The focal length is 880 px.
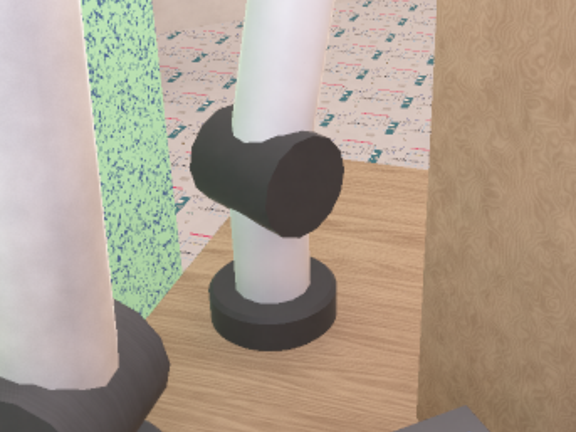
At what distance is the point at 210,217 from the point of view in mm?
2624

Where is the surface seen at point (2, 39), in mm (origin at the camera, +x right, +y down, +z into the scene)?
(-124, -77, 391)

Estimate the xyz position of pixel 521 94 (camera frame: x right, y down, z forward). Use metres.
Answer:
(0.119, -0.062, 0.441)

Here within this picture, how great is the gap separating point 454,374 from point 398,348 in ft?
0.48

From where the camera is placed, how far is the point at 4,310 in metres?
0.47

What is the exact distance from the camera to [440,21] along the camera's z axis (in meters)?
0.50

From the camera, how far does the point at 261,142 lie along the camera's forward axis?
0.66 metres

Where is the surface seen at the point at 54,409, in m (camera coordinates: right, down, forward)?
(-0.126, 0.104, 0.484)

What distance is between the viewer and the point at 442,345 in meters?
0.59

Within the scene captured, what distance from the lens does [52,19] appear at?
0.40 meters

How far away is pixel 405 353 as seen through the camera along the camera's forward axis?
2.356ft

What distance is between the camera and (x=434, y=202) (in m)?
0.55

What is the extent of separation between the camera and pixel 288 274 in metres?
0.72
